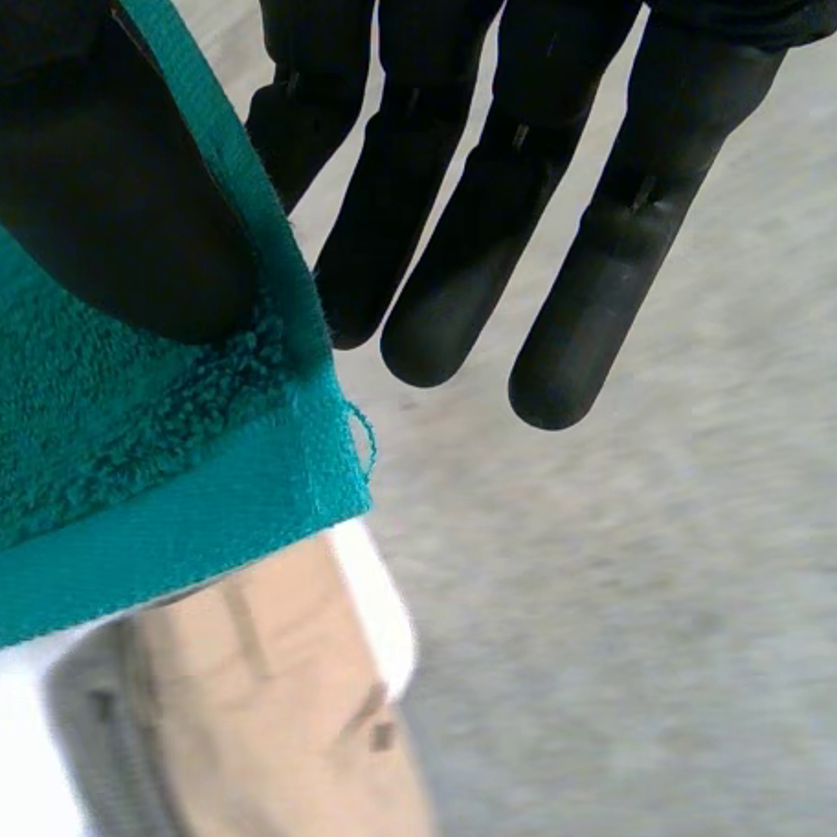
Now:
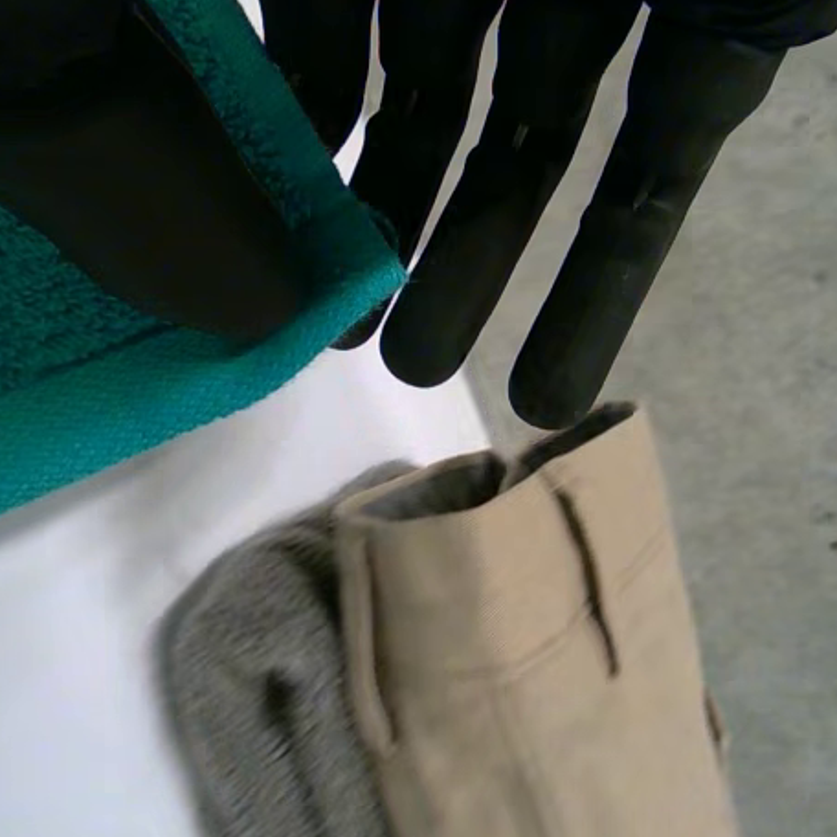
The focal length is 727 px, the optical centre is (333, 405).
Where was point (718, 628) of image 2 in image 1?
[541, 653]
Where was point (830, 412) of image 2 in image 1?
[588, 485]
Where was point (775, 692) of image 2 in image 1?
[589, 700]
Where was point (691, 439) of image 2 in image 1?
[498, 510]
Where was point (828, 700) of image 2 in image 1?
[626, 703]
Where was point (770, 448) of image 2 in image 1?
[553, 514]
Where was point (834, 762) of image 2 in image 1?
[638, 752]
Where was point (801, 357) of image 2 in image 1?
[562, 446]
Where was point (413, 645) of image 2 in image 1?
[155, 669]
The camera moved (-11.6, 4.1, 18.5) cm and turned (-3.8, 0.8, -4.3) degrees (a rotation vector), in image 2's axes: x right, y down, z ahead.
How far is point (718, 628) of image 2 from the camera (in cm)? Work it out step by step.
In image 1: (541, 653)
Lens distortion: small
Without the rotation = (541, 653) rotated by (3.8, -0.8, 4.3) degrees = (509, 614)
Disparity in x = 509 - 718 = -209 px
Pixels from centre = 509 - 333 = 176 px
Depth = (focal length * move right - pixels from centre * move ahead) / disparity = (727 * (-11.6) - 176 * 18.5) / (-209) = (-8433.2 - 3256) / (-209) = -11689.2 / (-209) = 55.9 cm
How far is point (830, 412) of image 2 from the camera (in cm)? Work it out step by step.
In image 1: (588, 485)
Lens distortion: small
Without the rotation = (588, 485) rotated by (3.8, -0.8, 4.3) degrees = (570, 455)
Disparity in x = 570 - 830 = -260 px
Pixels from centre = 570 - 333 = 237 px
Depth = (focal length * move right - pixels from centre * move ahead) / disparity = (727 * (-11.6) - 237 * 18.5) / (-260) = (-8433.2 - 4384.5) / (-260) = -12817.7 / (-260) = 49.3 cm
